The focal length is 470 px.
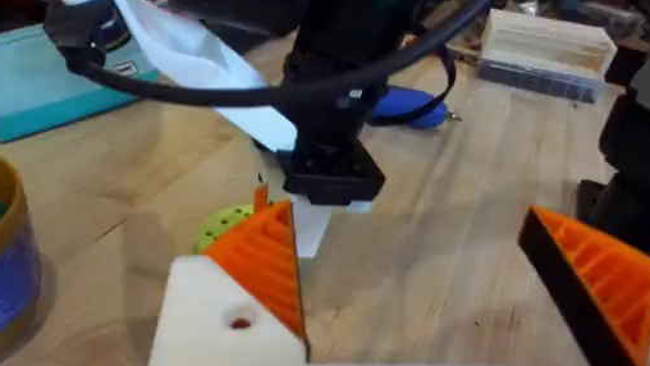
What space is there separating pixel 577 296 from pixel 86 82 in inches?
21.62

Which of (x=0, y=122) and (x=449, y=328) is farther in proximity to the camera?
(x=0, y=122)

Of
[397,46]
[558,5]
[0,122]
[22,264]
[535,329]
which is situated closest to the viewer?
[397,46]

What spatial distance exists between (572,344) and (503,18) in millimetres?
620

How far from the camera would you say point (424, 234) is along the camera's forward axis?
1.482 ft

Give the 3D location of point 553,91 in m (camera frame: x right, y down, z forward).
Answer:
(0.373, -0.149, 0.785)

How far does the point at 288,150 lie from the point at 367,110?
5.1cm

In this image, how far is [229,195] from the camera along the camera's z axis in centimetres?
46.5

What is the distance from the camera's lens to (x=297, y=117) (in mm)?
264

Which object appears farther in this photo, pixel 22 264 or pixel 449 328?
pixel 449 328

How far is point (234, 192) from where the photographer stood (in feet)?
1.541

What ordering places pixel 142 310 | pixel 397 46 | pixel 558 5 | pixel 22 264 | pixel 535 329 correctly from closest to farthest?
1. pixel 397 46
2. pixel 22 264
3. pixel 142 310
4. pixel 535 329
5. pixel 558 5

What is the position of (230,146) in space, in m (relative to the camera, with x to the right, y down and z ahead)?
(-0.110, -0.042, 0.541)

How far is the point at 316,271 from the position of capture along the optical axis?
39.3cm

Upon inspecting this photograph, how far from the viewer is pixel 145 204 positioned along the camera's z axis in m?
0.438

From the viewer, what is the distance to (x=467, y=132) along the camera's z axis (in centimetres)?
64.0

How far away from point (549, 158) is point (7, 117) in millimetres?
637

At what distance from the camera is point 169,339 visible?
0.327 ft

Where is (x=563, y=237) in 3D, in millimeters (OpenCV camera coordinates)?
(77, 18, 152)

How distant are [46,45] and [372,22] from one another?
42.2 centimetres

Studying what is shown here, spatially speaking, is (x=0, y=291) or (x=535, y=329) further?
(x=535, y=329)

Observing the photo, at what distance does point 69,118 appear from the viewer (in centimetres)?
53.7

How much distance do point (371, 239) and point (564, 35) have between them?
1.886 feet
